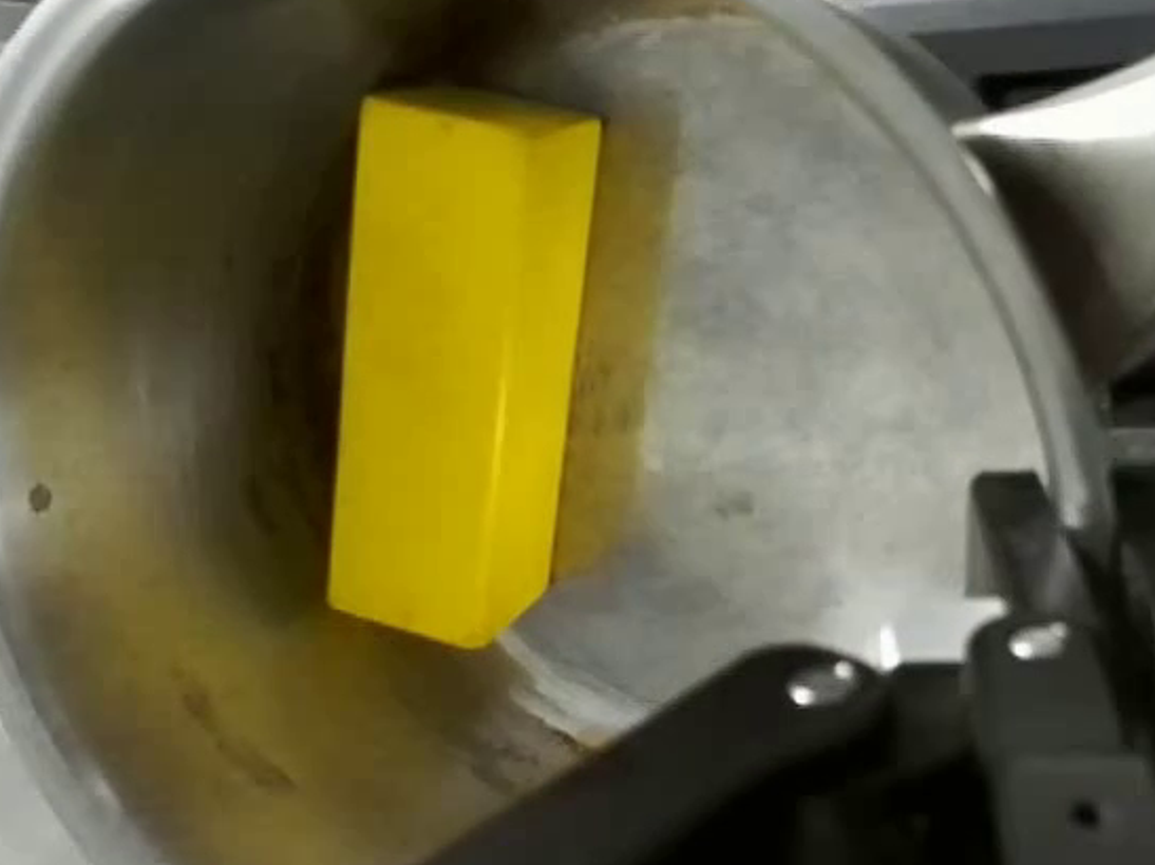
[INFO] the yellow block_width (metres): 0.033
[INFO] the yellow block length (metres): 0.081
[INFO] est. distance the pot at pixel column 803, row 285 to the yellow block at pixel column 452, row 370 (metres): 0.051
